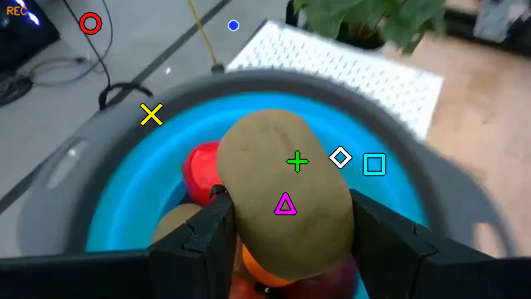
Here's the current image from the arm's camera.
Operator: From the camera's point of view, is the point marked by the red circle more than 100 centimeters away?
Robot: Yes
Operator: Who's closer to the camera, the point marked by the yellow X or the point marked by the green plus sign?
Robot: point marked by the green plus sign
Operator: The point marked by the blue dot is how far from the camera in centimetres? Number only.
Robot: 191
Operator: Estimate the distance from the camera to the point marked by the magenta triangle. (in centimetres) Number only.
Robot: 9
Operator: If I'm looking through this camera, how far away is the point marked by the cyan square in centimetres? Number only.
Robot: 17
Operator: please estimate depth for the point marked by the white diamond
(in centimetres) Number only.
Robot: 19
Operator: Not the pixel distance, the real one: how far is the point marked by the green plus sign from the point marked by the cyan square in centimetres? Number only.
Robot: 10
